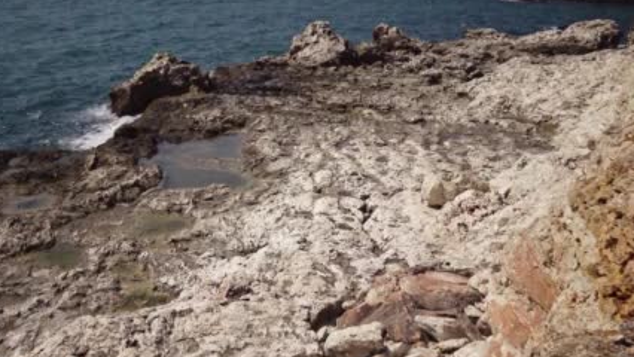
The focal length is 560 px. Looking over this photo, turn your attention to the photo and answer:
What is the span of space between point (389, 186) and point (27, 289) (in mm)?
17849

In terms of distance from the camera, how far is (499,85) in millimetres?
42241

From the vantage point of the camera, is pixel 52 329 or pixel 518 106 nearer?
pixel 52 329

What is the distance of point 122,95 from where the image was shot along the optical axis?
150ft

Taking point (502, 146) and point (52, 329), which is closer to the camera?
point (52, 329)

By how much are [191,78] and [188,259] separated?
23989 millimetres

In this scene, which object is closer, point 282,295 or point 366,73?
point 282,295

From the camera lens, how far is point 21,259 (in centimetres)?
2556

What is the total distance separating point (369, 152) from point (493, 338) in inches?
741

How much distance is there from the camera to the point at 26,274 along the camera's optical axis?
24492 millimetres

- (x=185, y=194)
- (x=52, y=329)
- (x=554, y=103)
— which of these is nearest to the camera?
(x=52, y=329)

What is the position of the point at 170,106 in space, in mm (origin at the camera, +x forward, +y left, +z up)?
(42468, 11313, 5570)

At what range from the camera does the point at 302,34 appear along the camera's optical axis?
53961mm

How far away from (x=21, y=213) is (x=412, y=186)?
68.1 feet

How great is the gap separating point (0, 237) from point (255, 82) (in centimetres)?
2578

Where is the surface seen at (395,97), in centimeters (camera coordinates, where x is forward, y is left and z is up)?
(4248, -581, 609)

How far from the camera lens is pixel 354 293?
20814 mm

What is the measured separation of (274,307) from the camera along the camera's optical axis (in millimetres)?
19402

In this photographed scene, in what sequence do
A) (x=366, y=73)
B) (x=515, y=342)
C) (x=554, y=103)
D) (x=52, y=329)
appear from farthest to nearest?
(x=366, y=73)
(x=554, y=103)
(x=52, y=329)
(x=515, y=342)

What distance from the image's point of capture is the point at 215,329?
59.9 ft

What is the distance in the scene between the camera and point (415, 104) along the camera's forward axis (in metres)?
40.8

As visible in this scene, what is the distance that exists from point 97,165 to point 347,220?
55.9ft

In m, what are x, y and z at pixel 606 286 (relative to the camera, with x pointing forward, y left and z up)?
(12.72, -6.28, -2.35)
